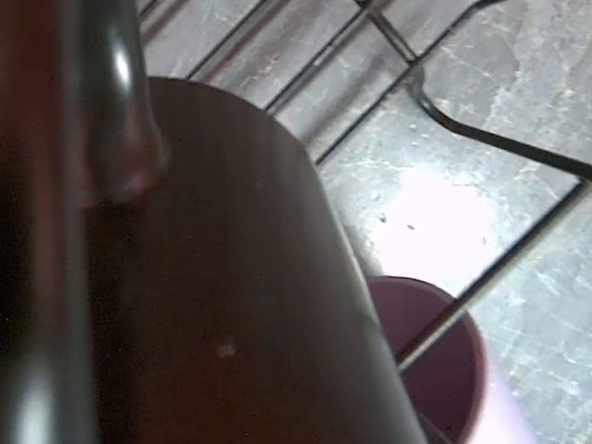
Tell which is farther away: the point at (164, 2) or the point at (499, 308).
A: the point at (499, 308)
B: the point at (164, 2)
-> A
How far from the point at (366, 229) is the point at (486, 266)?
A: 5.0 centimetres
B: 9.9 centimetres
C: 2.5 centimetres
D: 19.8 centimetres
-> A
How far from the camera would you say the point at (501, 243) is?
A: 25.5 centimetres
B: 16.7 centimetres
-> A
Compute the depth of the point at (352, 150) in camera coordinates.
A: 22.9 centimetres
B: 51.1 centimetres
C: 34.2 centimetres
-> A
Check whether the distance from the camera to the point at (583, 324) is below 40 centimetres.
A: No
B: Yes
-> B
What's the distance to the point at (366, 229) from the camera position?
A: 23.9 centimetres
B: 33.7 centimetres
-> A
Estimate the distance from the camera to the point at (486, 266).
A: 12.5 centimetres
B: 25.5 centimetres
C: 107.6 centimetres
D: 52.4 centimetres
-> B
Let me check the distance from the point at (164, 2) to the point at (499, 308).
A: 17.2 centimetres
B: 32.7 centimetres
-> A
